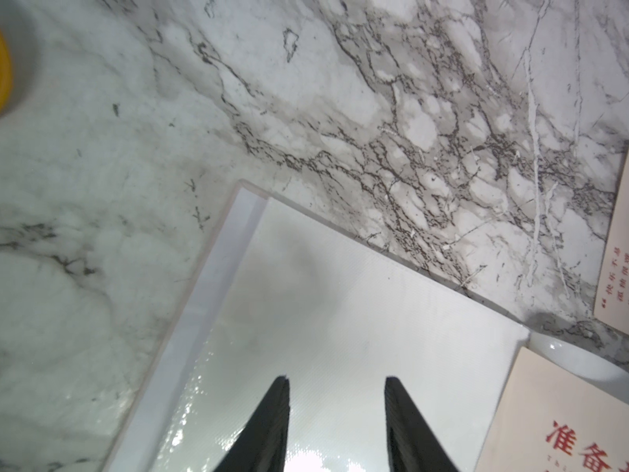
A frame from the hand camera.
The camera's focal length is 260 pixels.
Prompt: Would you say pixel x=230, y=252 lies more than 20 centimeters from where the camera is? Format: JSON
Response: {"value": false}

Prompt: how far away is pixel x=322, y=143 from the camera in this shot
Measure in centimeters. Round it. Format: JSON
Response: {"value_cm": 13}

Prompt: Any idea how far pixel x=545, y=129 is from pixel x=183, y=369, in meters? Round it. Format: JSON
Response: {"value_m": 0.26}

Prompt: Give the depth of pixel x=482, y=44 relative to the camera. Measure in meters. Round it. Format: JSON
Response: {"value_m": 0.16}

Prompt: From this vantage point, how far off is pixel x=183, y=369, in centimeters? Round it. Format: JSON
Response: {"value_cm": 11}

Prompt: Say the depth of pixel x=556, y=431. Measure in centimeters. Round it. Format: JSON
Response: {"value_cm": 13}

